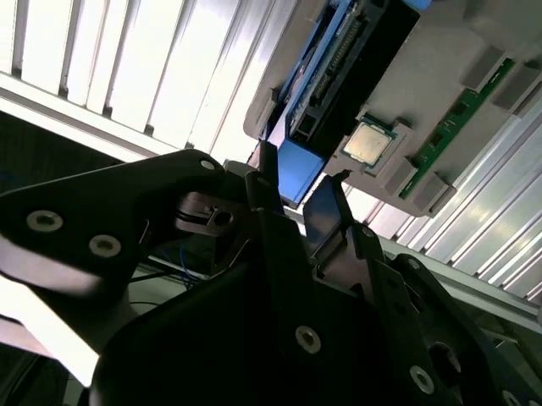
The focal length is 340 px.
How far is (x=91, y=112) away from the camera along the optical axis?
304 millimetres

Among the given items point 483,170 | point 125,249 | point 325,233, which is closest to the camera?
point 125,249

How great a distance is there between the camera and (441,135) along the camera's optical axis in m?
0.28

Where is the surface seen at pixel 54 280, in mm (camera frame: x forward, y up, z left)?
(62, -15, 41)

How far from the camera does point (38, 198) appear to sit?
0.07m

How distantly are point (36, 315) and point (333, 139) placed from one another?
126 mm

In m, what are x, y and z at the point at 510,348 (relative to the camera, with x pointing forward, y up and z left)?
(1.510, -0.671, -1.094)

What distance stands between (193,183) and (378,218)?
0.29 metres

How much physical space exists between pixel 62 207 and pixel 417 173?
28.6cm

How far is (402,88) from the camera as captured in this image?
0.920ft

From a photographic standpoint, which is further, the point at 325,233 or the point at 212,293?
the point at 325,233

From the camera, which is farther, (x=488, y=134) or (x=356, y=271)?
(x=488, y=134)

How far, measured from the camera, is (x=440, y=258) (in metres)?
0.38

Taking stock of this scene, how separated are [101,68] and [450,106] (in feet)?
1.00

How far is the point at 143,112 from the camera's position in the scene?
0.997 feet

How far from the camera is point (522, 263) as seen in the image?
380 millimetres

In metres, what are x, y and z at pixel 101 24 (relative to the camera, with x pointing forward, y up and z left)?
(0.269, 0.143, 0.137)

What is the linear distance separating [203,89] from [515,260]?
1.267ft

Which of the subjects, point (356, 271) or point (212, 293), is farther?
point (356, 271)

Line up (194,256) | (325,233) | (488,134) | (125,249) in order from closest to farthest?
(125,249) < (325,233) < (488,134) < (194,256)

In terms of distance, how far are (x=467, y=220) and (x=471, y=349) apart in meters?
0.30

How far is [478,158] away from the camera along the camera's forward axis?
0.32 metres

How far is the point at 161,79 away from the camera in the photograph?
28.9cm
